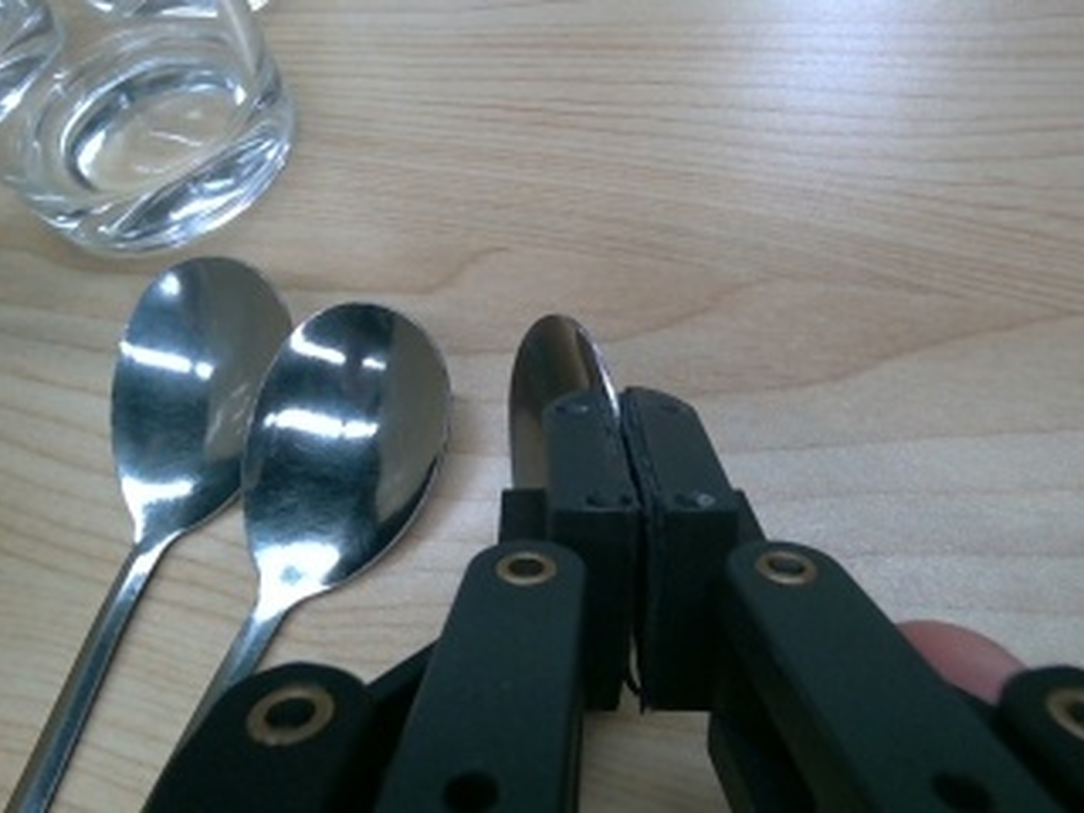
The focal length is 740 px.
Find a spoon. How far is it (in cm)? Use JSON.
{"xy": [208, 326], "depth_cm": 12.9}
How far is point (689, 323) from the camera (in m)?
0.141
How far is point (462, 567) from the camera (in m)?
0.125
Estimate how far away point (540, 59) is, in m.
0.180
